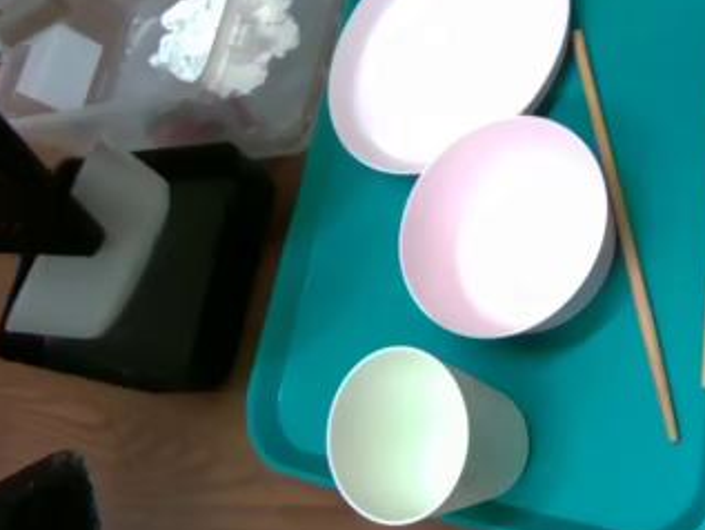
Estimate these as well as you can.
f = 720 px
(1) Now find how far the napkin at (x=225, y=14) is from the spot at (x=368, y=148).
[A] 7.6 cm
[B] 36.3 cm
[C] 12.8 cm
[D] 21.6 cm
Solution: C
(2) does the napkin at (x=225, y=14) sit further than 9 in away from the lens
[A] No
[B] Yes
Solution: B
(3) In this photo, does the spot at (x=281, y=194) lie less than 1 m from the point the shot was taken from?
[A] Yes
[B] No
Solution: A
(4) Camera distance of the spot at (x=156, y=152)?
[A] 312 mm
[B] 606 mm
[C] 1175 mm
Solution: B
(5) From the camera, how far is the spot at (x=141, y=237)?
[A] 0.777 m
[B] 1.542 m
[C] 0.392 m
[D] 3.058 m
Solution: C
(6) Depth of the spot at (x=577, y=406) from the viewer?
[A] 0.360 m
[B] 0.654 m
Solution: A
